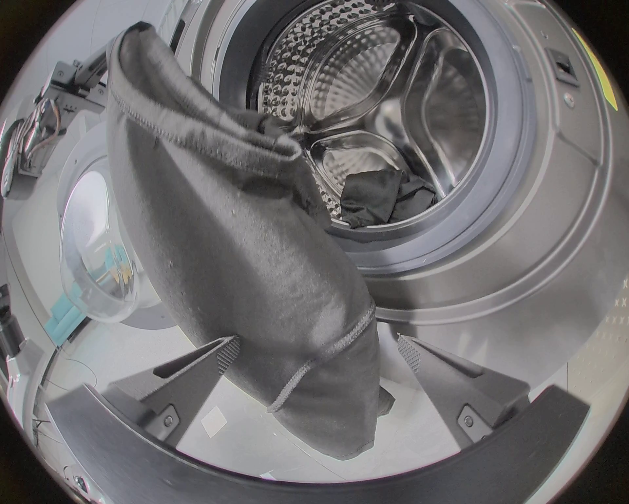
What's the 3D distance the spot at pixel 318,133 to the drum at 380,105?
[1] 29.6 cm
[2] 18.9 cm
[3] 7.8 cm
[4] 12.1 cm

2

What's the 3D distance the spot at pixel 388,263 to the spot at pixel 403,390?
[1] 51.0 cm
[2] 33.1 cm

2

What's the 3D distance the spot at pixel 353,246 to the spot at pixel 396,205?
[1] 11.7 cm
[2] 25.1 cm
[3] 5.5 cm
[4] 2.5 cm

1

